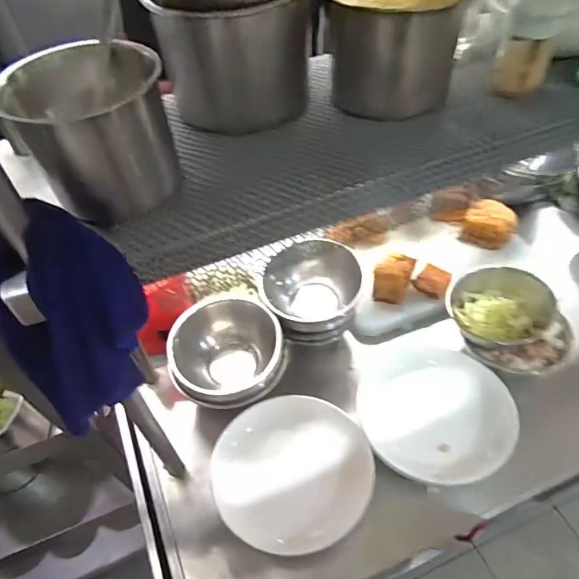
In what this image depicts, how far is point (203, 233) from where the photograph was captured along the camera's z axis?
1.207ft

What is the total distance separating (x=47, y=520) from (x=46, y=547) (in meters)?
0.246

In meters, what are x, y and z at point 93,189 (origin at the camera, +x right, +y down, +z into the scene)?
(-0.156, -0.075, 0.369)

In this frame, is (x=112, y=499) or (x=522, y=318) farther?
(x=112, y=499)

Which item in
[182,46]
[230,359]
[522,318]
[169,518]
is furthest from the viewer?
[230,359]

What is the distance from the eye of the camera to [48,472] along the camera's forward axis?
96.6cm

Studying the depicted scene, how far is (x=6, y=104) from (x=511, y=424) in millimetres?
670

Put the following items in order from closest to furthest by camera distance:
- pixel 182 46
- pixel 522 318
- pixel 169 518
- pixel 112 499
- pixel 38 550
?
1. pixel 182 46
2. pixel 169 518
3. pixel 522 318
4. pixel 112 499
5. pixel 38 550

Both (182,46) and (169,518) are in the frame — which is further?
(169,518)

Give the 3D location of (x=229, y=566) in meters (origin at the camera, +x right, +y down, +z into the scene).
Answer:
(-0.083, 0.382, 0.553)

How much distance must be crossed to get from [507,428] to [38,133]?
2.100ft

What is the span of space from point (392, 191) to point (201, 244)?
6.94 inches

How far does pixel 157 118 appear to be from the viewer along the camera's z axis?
0.377 metres

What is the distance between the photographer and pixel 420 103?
1.537ft

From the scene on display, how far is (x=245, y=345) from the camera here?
733 millimetres

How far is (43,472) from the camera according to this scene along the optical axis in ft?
3.174

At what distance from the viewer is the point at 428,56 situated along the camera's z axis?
1.465 feet

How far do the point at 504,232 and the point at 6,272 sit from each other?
809 millimetres

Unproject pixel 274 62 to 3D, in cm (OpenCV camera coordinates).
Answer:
(-1.4, -20.3, 44.8)

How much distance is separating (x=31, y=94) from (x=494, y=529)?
142.8cm

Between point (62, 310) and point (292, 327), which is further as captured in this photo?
point (292, 327)

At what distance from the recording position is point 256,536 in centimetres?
54.0

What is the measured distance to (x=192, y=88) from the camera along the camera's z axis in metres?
0.450
